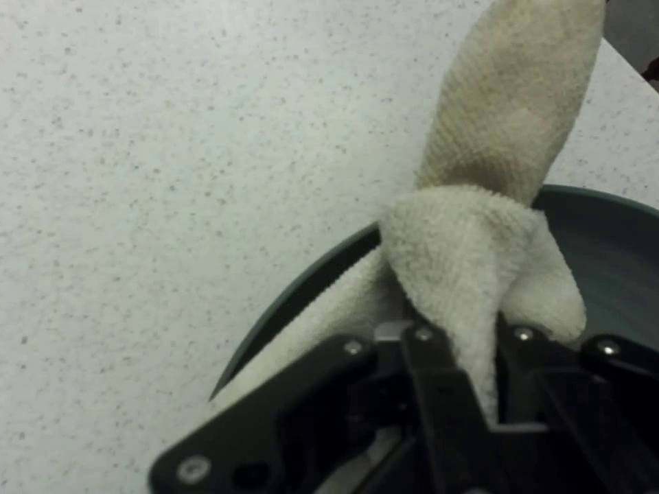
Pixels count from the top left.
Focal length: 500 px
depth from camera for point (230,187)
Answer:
210 mm
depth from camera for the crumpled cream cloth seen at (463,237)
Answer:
139 mm
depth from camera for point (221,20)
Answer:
220 mm
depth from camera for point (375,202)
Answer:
212 mm
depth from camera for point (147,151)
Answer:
211 mm
